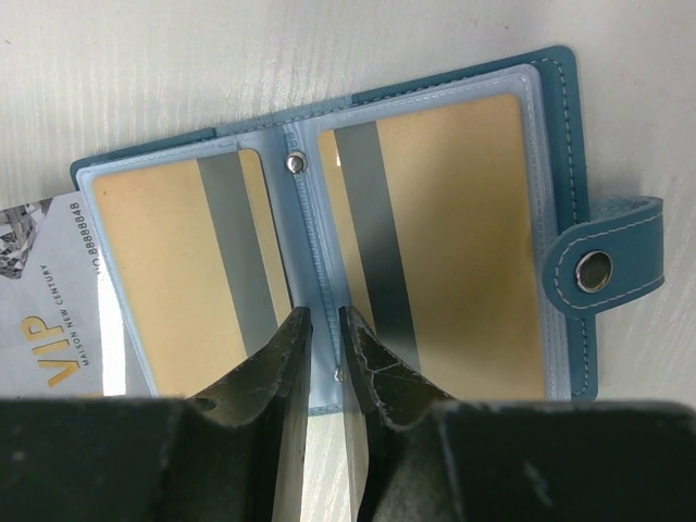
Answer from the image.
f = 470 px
For this image, determine the depth of point 609,42.
a: 12 cm b: 21 cm
a: 12 cm

For this image, determine the depth of point 578,32.
a: 12 cm b: 22 cm c: 7 cm d: 41 cm
a: 12 cm

For this image, determine the depth of point 423,122.
a: 26 cm b: 13 cm
b: 13 cm

